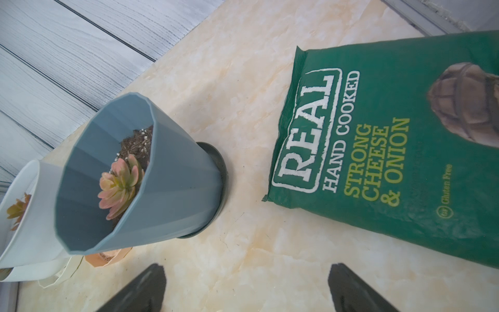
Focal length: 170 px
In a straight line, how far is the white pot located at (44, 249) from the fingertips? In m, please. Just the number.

0.272

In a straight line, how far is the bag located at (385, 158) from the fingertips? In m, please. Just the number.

0.137

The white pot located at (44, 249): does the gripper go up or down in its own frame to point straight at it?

down

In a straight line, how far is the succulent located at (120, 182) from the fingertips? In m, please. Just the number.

0.146

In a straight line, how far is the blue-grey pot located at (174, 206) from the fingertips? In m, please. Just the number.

0.088

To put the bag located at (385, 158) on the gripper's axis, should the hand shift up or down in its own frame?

up

